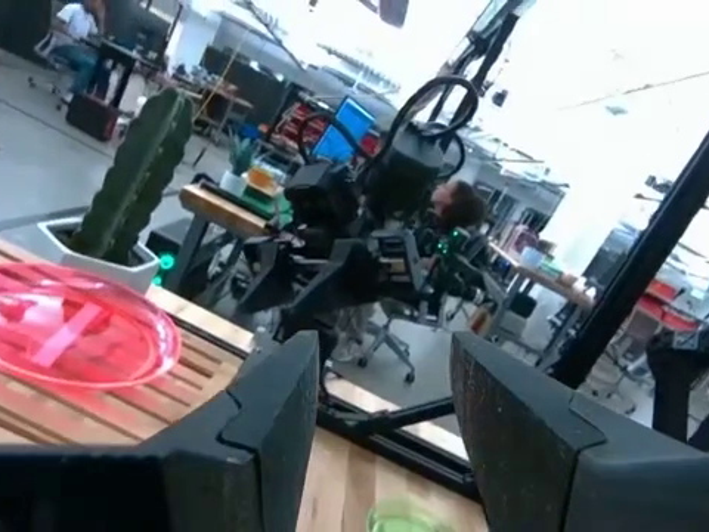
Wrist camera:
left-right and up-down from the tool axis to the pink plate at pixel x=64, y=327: Left by 8.8 in, down by 4.2 in
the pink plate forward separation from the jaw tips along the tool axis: 8.9 in
